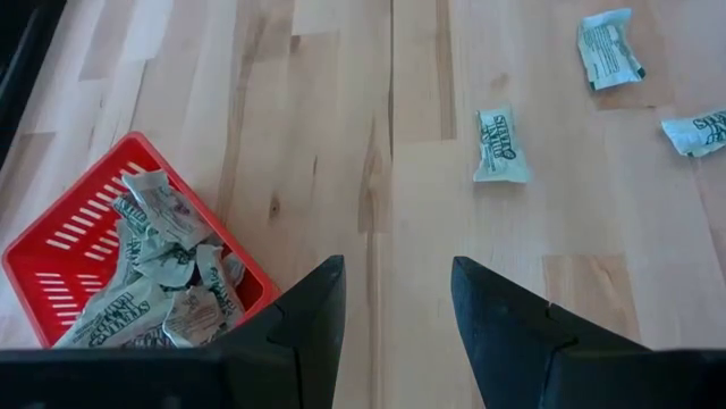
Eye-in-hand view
* **the red basket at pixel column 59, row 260 side-to-side offset from the gripper axis:** left: 0.215m
* **side shift to align with the pale green Stevia packet at pixel column 614, row 68:** right: 0.145m
* **forward gap from fingertips along the approach axis to the red basket:** 0.118m
* **the pale green Stevia packet at pixel column 614, row 68 along-axis offset from fingertips:** 0.149m
* **vertical end effector jog to the pale green Stevia packet at pixel column 614, row 68 in wrist frame:** up: 0.059m
